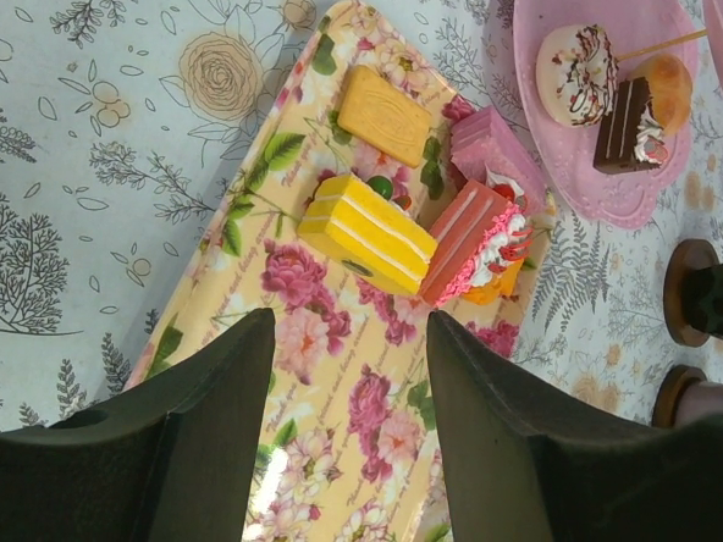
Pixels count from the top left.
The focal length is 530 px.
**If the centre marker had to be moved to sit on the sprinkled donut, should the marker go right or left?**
right

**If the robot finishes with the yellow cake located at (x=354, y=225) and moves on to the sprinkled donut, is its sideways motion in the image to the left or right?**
right

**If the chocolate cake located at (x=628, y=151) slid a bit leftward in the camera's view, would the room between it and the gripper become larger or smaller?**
smaller

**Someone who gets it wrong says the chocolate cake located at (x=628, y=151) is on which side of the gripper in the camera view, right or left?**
left

